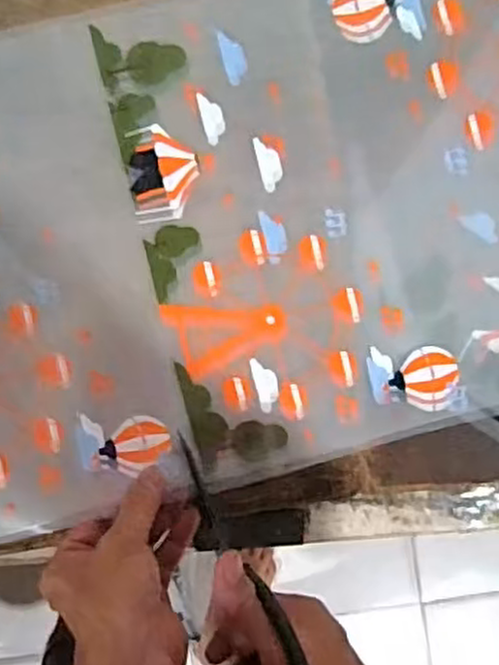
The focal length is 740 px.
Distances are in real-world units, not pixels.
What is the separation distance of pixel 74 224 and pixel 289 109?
0.170 meters

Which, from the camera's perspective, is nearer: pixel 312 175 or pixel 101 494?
pixel 101 494

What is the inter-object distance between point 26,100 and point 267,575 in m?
0.933

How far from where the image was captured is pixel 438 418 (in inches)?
20.43

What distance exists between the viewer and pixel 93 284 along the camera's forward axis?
19.97 inches

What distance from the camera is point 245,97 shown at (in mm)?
532

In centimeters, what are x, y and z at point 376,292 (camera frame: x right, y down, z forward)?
(8.7, -2.6, 52.8)

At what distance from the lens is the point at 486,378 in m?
0.522

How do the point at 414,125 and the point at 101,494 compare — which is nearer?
the point at 101,494

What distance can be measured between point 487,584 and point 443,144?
45.16 inches

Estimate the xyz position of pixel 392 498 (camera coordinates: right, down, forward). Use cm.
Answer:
(10.2, 12.1, 53.6)

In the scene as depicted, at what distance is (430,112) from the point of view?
540 millimetres

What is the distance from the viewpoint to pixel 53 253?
509mm

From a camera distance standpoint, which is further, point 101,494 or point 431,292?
point 431,292

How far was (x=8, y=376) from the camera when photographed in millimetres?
483

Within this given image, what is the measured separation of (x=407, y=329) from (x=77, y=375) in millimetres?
229

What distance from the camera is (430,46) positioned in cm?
54.6

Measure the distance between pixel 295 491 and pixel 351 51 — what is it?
0.310 m

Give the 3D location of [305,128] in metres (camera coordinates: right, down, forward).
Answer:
(0.038, -0.141, 0.536)

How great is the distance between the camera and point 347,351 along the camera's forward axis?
520 millimetres

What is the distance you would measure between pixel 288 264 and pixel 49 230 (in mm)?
166
